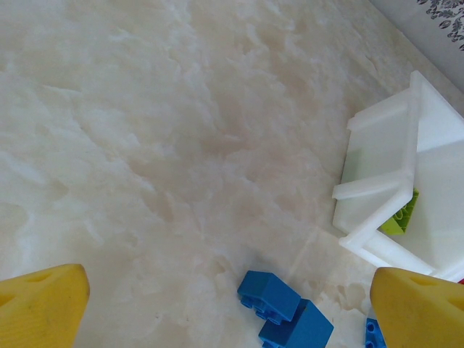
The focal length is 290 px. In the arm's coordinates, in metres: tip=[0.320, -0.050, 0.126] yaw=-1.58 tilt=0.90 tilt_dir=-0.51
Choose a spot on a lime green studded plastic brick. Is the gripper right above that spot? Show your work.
Lime green studded plastic brick: at (395, 225)
Spot straight below the gripper: (140, 272)
Gap right in the image ≈ 0.249 m
Gap up in the image ≈ 0.044 m
Image right, in the arm's axes = (cos(yaw), sin(yaw)) = (cos(-1.58), sin(-1.58)) = (-0.009, -1.000)
Image up, in the arm's axes = (-sin(yaw), cos(yaw)) = (1.000, -0.009)
Move = gap right × image right + gap up × image up = 0.249 × (-0.009, -1.000) + 0.044 × (1.000, -0.009) = (0.042, -0.249) m
New position = tip + move = (0.320, -0.050) + (0.042, -0.249) = (0.362, -0.299) m
Distance to move = √(0.042² + (-0.249)²) = 0.253 m
Lined up (within 0.02 m)? 0.253 ≥ 0.02, so no
